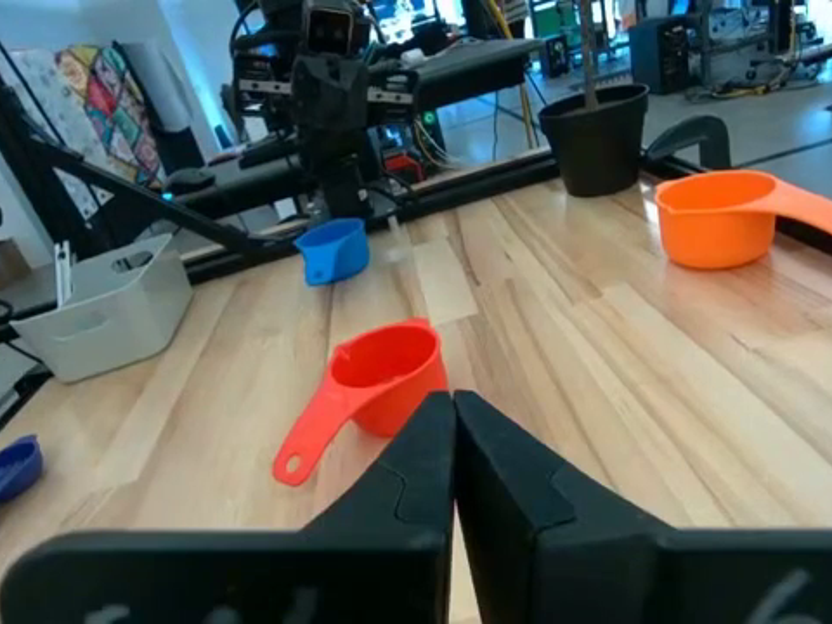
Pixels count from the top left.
Query: How much space is there between your fingertips and the orange cup located at (716,241)? [cm] Roughly is fine. Just the number.
Result: 38
